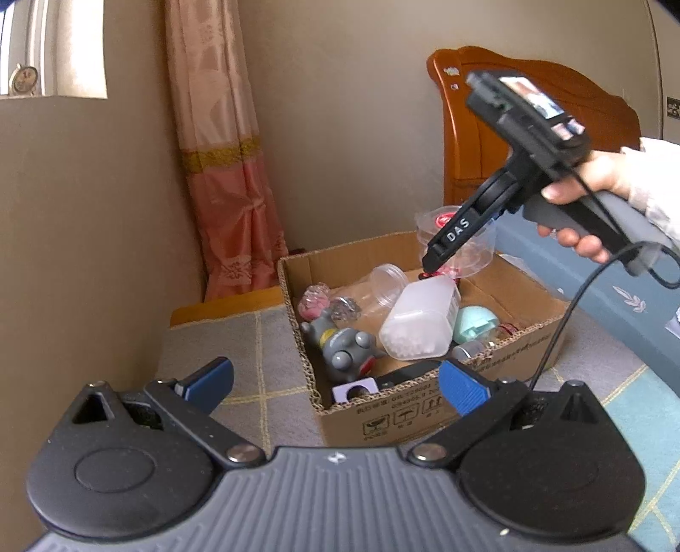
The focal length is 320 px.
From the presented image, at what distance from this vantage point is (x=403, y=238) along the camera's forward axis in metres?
0.439

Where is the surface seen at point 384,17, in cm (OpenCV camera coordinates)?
(18.0, -102.9, 88.0)

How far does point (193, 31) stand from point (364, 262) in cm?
70.6

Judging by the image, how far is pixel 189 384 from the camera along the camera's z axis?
99 millimetres

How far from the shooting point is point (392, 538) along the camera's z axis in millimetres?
38

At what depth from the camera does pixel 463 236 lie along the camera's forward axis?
211mm

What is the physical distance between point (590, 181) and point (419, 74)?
116.8 cm

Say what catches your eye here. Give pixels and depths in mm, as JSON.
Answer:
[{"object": "grey toy animal", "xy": [344, 347], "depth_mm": 275}, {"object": "cardboard box", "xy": [383, 418], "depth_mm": 213}, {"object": "pink curtain", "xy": [225, 169], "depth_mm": 742}, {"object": "frosted white plastic container", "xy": [421, 323], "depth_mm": 276}, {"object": "wooden headboard", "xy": [489, 140], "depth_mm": 1025}]

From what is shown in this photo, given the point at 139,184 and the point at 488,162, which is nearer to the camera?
the point at 139,184

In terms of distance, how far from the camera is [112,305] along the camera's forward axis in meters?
0.350

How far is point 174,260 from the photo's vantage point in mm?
647

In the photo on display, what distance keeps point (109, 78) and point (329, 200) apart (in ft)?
3.072

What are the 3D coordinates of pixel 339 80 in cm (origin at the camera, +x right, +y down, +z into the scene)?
(0.8, -75.6, 98.8)

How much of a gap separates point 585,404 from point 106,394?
0.481 ft

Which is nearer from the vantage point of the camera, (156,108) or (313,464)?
(313,464)

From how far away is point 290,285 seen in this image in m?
0.415

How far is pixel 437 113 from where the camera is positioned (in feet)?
3.661

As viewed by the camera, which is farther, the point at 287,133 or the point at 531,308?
the point at 287,133
